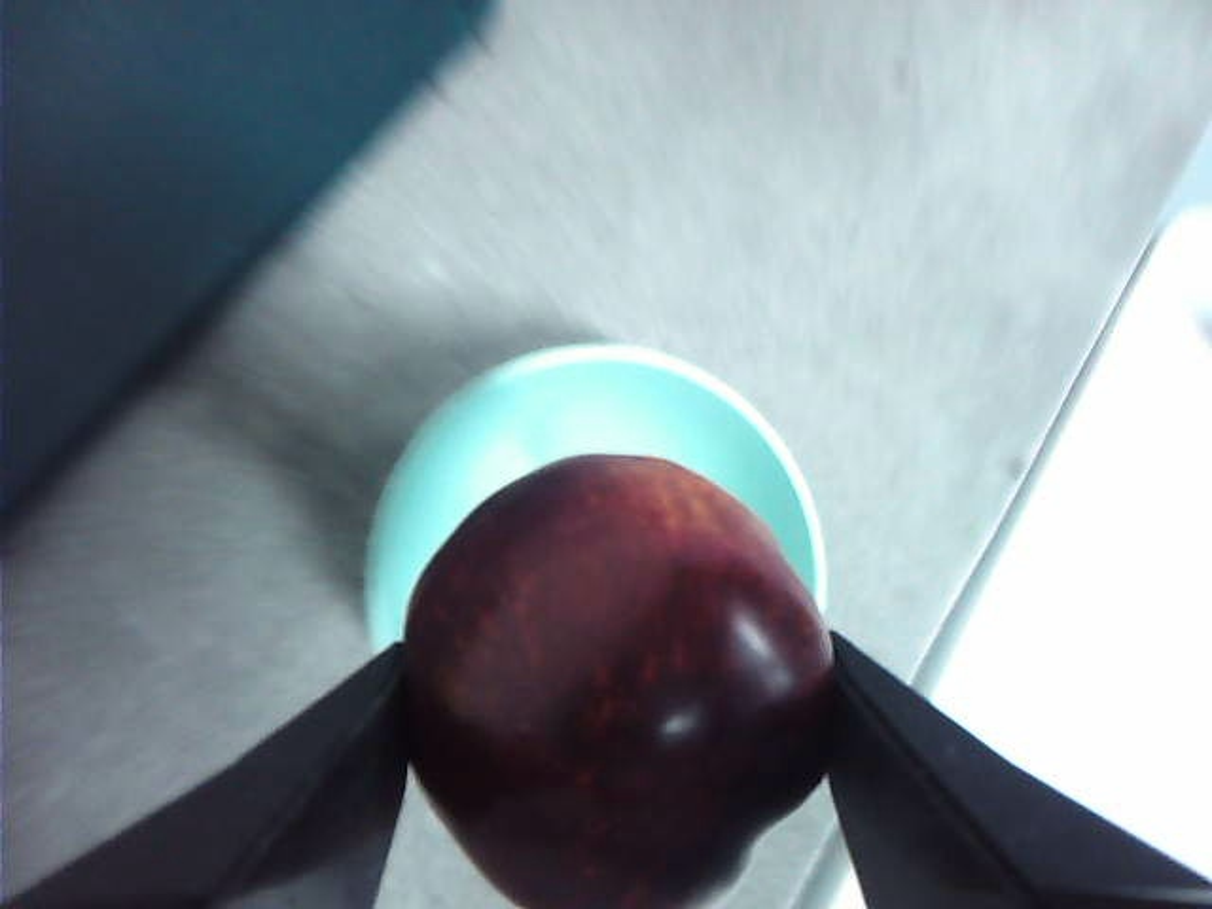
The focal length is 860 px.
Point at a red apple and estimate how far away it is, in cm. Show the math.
Pixel: (620, 658)
Opposite edges: (409, 681), (830, 681)
Apparent size = 830 - 409 = 421 px
Actual size ~ 5.1 cm
Depth = focal length * actual size / apparent size = 860 * 5.1 / 421 = 10.4 cm
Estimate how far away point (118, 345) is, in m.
0.252
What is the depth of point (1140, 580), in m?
0.329
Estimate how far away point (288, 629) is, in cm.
25.3
